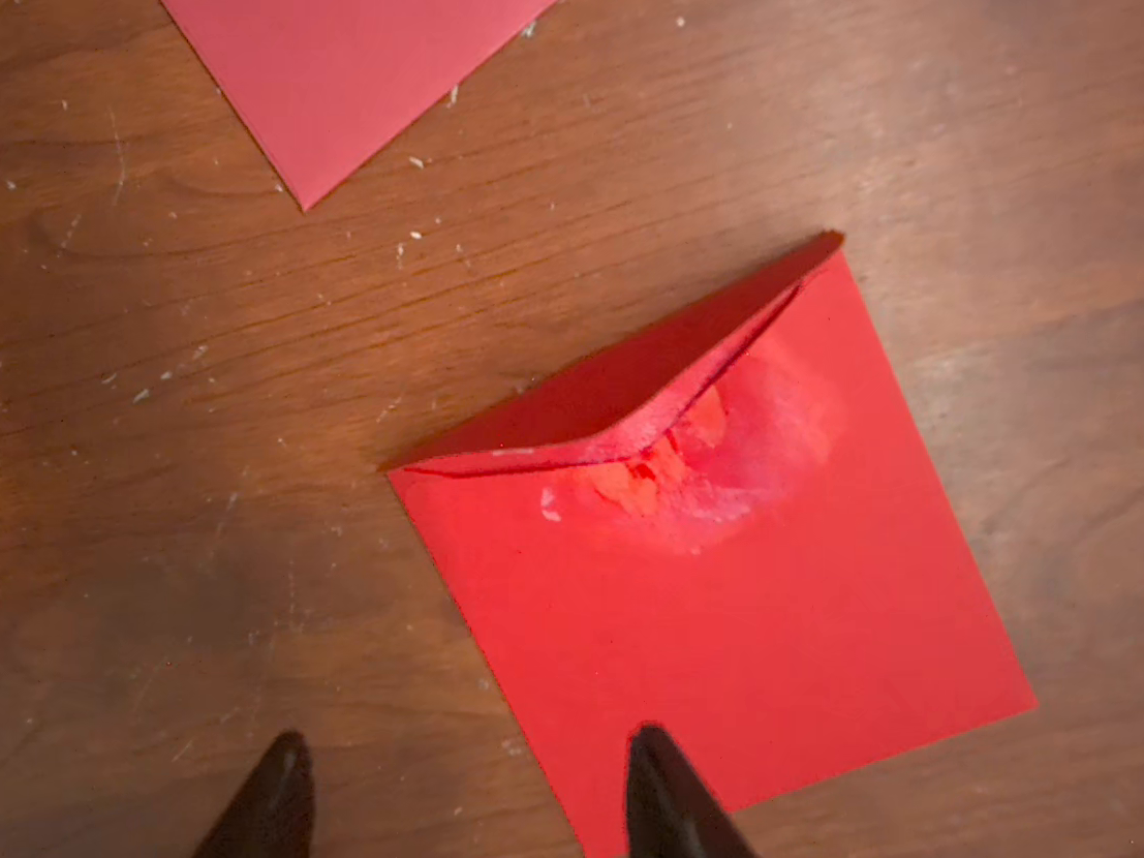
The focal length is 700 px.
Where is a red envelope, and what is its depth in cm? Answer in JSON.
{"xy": [688, 526], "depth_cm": 16.6}
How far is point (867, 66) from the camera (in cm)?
14.7
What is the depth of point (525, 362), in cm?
16.5
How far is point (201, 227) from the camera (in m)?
0.169
